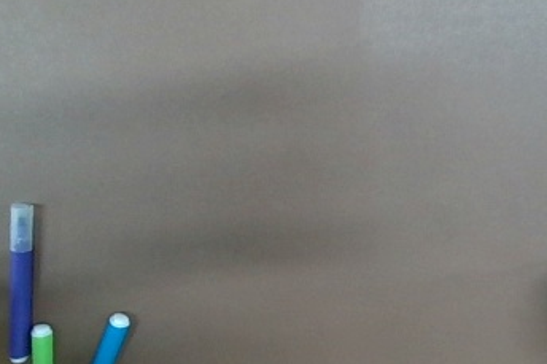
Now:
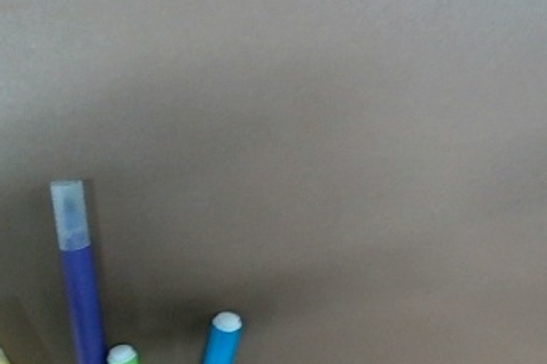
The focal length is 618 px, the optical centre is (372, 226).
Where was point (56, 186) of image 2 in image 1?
[14, 208]
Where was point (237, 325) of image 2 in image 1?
[127, 323]
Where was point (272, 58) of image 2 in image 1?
[174, 146]
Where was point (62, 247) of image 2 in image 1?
[12, 248]
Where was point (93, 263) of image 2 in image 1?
[32, 261]
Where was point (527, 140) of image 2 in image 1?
[345, 229]
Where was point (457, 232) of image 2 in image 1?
[290, 285]
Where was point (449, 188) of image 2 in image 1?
[287, 253]
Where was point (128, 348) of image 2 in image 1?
[47, 327]
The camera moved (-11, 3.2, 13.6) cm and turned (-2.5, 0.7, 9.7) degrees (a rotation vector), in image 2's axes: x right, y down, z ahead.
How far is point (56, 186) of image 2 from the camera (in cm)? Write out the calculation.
Same point in image 1: (14, 208)
Lens distortion: small
With the camera's turn undone = (14, 208) rotated by (2.5, -0.7, -9.7) degrees = (4, 243)
Disparity in y = 243 − 186 = 57 px
Pixels from centre = 243 − 226 = 17 px
Depth = (focal length × move down − pixels from centre × move ahead) ÷ disparity = (618 × 3.2 − 17 × 13.6) ÷ 57 = (1977.6 − 231.2) ÷ 57 = 1746.4 ÷ 57 = 30.6 cm
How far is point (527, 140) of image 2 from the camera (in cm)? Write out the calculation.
Same point in image 1: (345, 229)
Lens distortion: small
With the camera's turn undone = (345, 229) rotated by (2.5, -0.7, -9.7) degrees = (336, 207)
Disparity in x = 336 − 527 = -191 px
Pixels from centre = 336 − 372 = -36 px
Depth = (focal length × move right − pixels from centre × move ahead) ÷ disparity = (618 × (-11) − (-36) × 13.6) ÷ (-191) = (-6798 − (-489.6)) ÷ (-191) = -6308.4 ÷ (-191) = 33.0 cm
